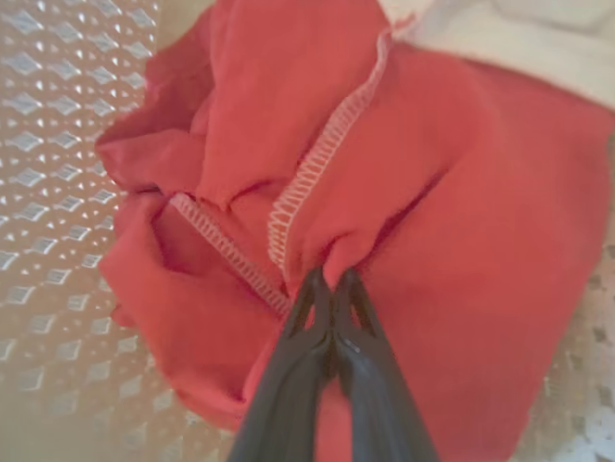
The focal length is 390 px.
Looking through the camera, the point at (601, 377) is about 4.5 inches away.
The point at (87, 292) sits 6.5 inches from the camera.
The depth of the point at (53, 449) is 5.1 inches.
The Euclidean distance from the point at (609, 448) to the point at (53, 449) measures 6.9 inches.
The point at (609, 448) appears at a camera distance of 4.2 inches.
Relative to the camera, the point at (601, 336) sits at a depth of 4.6 inches.
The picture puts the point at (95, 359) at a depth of 6.2 inches.
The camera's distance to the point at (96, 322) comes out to 6.5 inches.
